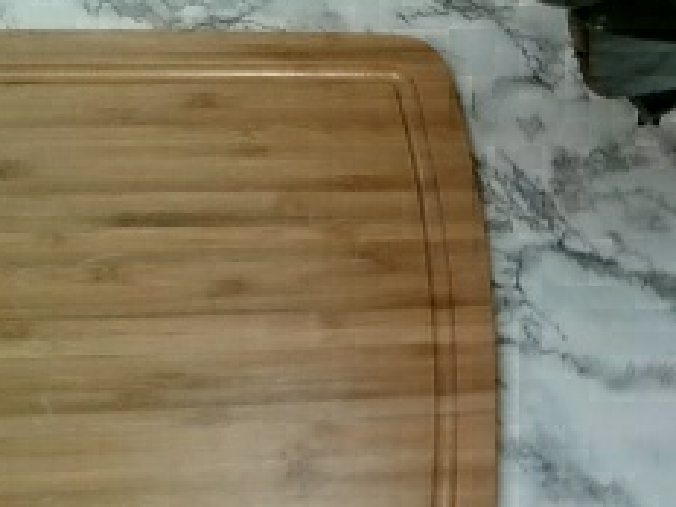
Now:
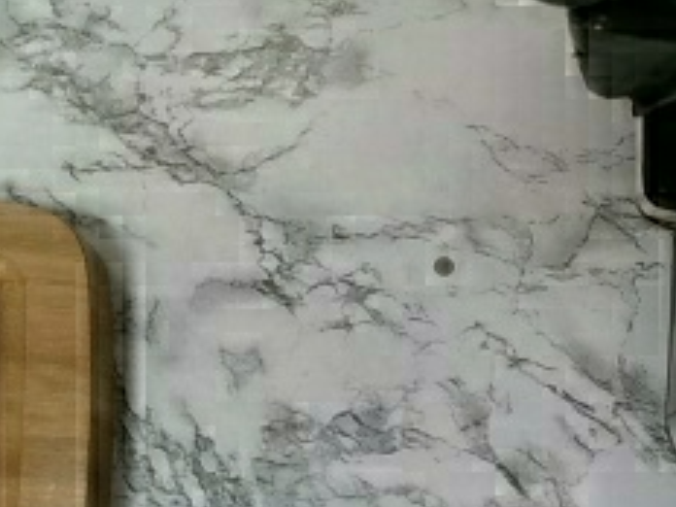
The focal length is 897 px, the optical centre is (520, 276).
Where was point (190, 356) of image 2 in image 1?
[500, 124]
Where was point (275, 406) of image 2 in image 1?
[555, 149]
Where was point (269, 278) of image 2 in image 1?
[535, 74]
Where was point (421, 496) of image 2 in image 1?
[648, 193]
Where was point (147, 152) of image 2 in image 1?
[445, 2]
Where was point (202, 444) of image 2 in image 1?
[518, 174]
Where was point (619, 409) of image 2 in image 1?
out of view
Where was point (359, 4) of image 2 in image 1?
out of view
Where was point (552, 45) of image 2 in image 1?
out of view
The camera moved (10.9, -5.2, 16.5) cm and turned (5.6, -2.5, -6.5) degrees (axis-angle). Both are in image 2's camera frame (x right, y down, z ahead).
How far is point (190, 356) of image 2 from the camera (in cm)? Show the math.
Same point in image 1: (500, 124)
Lens distortion: small
With the camera's turn undone = (500, 124) rotated by (-5.6, 2.5, 6.5) degrees = (551, 214)
Disparity in x = 551 - 190 = 361 px
Pixels from centre = 551 - 520 = 31 px
Depth = (focal length * move right - pixels from centre * move ahead) / disparity = (897 * 10.9 - 31 * 16.5) / 361 = (9777.3 - 511.5) / 361 = 9265.8 / 361 = 25.7 cm
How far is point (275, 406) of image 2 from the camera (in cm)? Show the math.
Same point in image 1: (555, 149)
Lens distortion: small
With the camera's turn undone = (555, 149) rotated by (-5.6, 2.5, 6.5) degrees = (603, 244)
Disparity in x = 603 - 275 = 328 px
Pixels from centre = 603 - 520 = 83 px
Depth = (focal length * move right - pixels from centre * move ahead) / disparity = (897 * 10.9 - 83 * 16.5) / 328 = (9777.3 - 1369.5) / 328 = 8407.8 / 328 = 25.6 cm
